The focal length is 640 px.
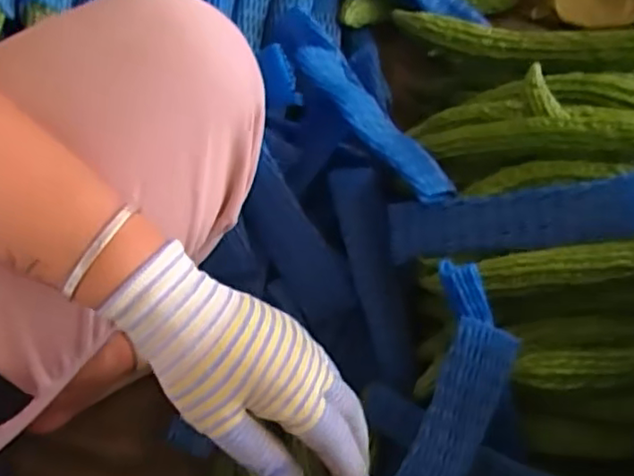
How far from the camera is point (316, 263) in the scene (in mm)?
672

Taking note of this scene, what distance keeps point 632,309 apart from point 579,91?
0.24m

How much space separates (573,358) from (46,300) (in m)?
0.42

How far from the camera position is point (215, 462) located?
61.1 centimetres

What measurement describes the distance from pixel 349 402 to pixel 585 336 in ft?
1.05

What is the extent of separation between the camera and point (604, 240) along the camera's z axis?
21.92 inches

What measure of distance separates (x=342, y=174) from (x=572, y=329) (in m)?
0.27

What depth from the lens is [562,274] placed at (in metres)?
0.55

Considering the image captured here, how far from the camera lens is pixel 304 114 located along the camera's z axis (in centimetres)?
72.6

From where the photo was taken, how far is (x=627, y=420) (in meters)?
0.56

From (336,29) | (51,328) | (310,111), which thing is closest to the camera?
(51,328)

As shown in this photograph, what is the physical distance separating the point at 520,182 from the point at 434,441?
252mm

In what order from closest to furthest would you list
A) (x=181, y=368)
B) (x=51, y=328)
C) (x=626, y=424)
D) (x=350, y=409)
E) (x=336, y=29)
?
(x=181, y=368) < (x=350, y=409) < (x=51, y=328) < (x=626, y=424) < (x=336, y=29)

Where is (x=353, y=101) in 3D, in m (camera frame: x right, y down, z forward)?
(0.037, -0.139, 0.665)

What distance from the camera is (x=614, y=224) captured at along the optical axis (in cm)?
56.4

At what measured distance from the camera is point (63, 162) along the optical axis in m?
0.33

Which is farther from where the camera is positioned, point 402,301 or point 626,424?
point 402,301

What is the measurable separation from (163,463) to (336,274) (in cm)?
25.7

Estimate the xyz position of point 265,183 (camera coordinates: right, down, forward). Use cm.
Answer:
(-5.3, -5.5, 65.9)

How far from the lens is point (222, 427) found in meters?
0.32

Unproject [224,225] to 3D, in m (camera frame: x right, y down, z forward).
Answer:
(-0.062, -0.008, 0.427)

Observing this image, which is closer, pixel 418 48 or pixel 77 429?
pixel 77 429
